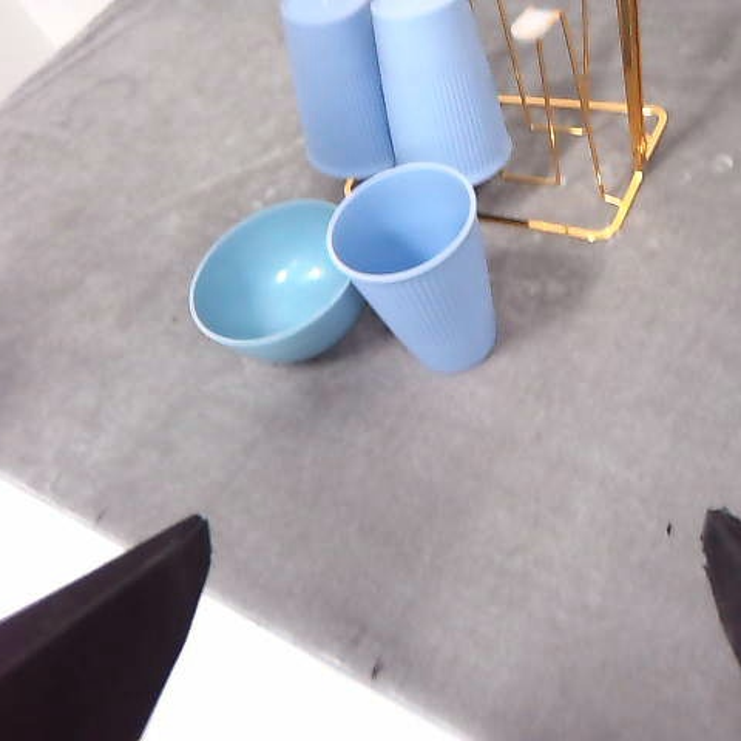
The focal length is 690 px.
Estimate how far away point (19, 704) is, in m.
0.077
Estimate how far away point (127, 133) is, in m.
0.712
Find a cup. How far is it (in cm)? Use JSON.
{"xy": [405, 238], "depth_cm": 41.2}
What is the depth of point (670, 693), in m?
0.308
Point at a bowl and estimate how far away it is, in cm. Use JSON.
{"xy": [270, 300], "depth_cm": 49.5}
